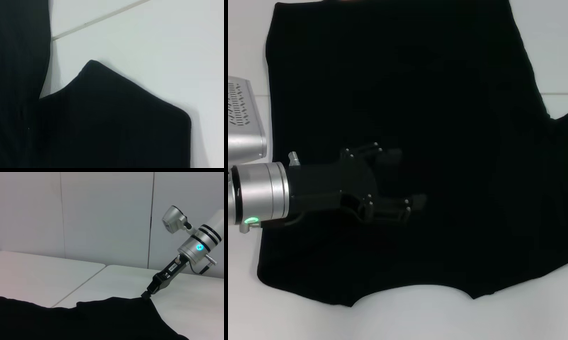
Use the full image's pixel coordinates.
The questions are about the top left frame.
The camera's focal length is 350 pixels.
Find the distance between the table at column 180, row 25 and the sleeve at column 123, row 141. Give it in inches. ~4.4 inches
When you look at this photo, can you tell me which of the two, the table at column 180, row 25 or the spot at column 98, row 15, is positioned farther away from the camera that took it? the spot at column 98, row 15
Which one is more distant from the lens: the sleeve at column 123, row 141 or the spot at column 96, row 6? the spot at column 96, row 6
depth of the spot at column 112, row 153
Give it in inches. ~10.7 inches
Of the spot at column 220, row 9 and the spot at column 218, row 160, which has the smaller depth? the spot at column 218, row 160
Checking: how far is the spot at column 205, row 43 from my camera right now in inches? ~11.2 inches
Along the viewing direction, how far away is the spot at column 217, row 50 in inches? ~11.0 inches
